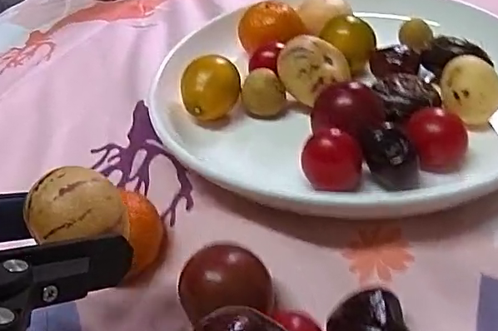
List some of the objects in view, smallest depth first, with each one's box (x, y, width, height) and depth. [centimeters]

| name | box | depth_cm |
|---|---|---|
| red cherry tomato | [301, 129, 62, 62] | 23.8 |
| red cherry tomato | [405, 107, 63, 64] | 24.1 |
| red cherry tomato | [311, 82, 75, 56] | 25.1 |
| yellow cherry tomato | [180, 54, 62, 68] | 29.1 |
| green olive | [242, 68, 45, 51] | 29.6 |
| yellow cherry tomato | [318, 15, 59, 61] | 31.1 |
| red cherry tomato | [248, 42, 36, 32] | 31.7 |
| green olive | [398, 17, 37, 35] | 32.6 |
| orange tomato | [238, 1, 69, 54] | 33.3 |

